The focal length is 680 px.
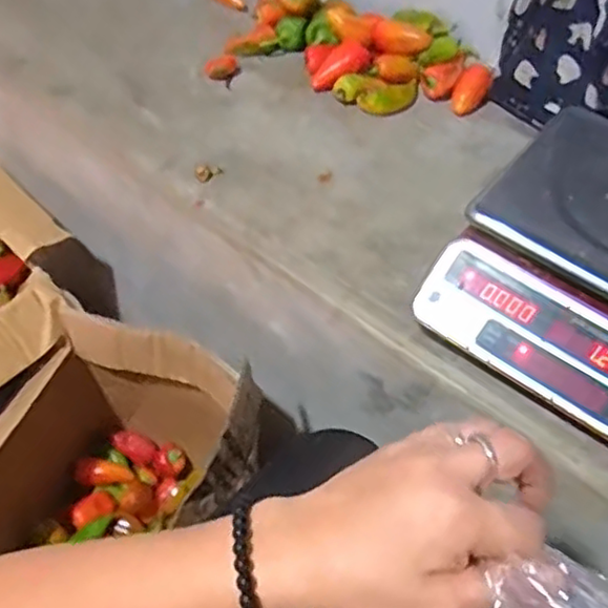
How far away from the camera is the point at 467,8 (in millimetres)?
878

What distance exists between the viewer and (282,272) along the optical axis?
0.708 meters

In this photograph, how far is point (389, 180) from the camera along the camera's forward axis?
2.599 feet

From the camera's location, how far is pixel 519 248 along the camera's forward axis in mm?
614

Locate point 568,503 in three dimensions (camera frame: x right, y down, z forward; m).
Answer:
(0.228, 0.172, 0.588)

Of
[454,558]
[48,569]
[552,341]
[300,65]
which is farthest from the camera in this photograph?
[300,65]

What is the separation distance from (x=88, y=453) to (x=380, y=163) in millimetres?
573

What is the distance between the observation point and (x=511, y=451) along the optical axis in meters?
0.303

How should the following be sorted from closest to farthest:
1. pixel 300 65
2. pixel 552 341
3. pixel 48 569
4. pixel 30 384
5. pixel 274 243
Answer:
pixel 48 569
pixel 552 341
pixel 274 243
pixel 30 384
pixel 300 65

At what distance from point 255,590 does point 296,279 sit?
43.4cm

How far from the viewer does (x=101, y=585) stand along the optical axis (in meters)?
0.316

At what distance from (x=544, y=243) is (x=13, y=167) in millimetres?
764

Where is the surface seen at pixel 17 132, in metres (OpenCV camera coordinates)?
(-0.399, -0.239, 0.949)

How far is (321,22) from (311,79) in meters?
0.093

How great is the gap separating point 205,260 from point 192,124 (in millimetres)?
171

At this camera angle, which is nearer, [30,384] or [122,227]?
[30,384]

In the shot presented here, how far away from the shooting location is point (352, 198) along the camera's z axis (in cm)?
77.4

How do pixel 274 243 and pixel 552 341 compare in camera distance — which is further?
pixel 274 243

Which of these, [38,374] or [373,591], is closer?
[373,591]

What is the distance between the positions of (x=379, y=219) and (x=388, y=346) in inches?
6.28

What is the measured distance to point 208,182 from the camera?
76.8 centimetres

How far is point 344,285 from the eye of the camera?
69.1 cm

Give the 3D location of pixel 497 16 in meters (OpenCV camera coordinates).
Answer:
(0.247, -0.367, 0.870)
